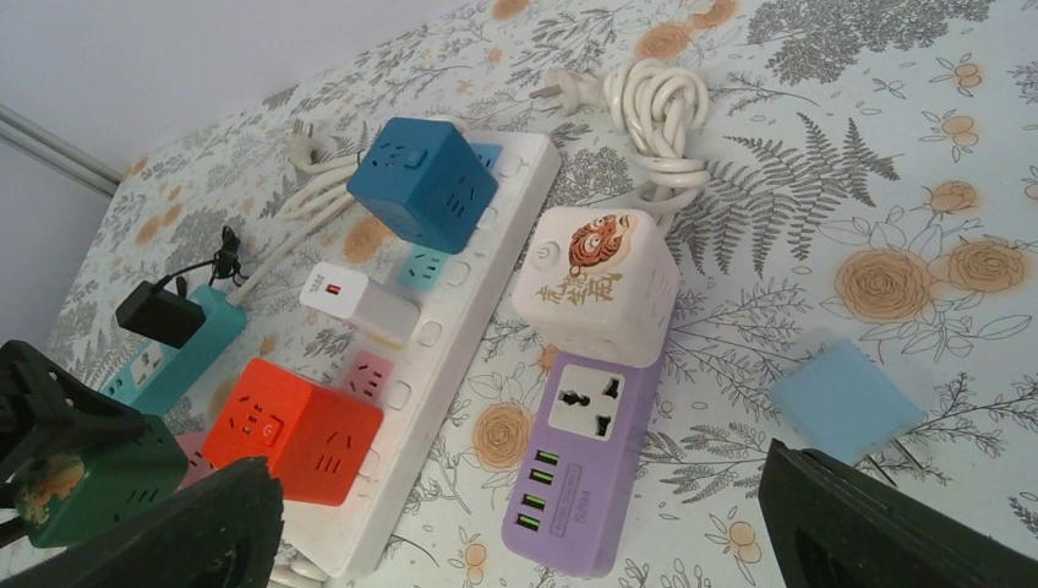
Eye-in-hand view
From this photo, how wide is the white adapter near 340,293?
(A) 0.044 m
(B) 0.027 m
(B) 0.027 m
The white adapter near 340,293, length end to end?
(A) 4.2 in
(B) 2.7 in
(B) 2.7 in
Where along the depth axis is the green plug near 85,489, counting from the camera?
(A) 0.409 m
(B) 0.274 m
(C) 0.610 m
(B) 0.274 m
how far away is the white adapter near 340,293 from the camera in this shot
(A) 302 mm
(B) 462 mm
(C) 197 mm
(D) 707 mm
(A) 302 mm
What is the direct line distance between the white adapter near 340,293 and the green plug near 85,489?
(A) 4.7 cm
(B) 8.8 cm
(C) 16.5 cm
(C) 16.5 cm
